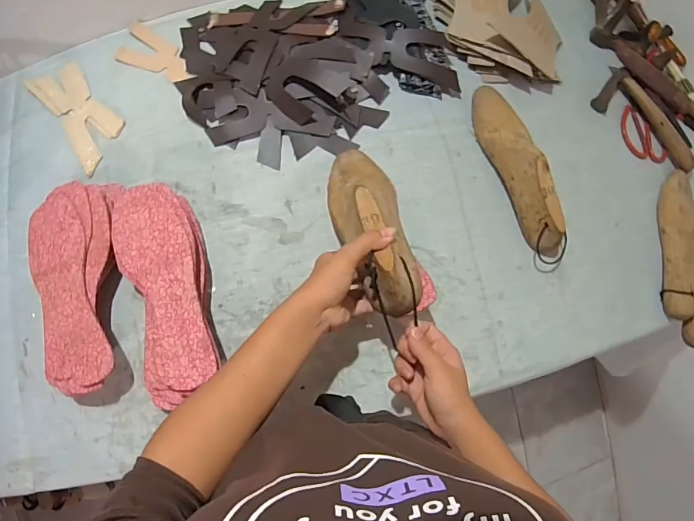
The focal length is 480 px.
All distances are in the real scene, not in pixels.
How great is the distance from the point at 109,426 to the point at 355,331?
1.099 ft

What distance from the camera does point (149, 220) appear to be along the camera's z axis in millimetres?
521

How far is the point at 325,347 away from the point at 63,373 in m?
0.32

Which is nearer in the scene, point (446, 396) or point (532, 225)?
point (446, 396)

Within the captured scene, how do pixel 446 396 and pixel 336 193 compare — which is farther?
pixel 336 193

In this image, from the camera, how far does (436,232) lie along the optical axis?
613 mm

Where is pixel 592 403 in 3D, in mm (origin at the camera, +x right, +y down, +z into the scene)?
(777, 429, 1301)

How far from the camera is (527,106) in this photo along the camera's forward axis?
67.8 cm

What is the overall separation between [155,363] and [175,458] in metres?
0.18

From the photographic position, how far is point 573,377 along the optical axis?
129.4 cm

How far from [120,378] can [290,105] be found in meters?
0.42

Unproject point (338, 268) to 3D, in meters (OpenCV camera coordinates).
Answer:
(-0.008, 0.007, 0.444)

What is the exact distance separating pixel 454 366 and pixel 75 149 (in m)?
0.59

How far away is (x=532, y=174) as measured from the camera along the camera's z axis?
573 mm

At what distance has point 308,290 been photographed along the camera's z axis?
1.430ft

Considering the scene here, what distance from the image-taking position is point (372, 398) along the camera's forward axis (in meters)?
0.55

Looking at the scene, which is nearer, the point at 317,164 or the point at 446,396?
the point at 446,396

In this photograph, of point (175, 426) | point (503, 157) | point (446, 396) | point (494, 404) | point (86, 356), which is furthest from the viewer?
point (494, 404)

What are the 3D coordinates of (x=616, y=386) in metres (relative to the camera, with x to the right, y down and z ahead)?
(0.824, 0.359, 1.239)

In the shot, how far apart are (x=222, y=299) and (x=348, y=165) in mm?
227

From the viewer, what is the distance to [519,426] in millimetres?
1275

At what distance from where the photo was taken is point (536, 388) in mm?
1309

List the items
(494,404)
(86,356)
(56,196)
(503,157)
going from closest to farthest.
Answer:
(86,356), (56,196), (503,157), (494,404)
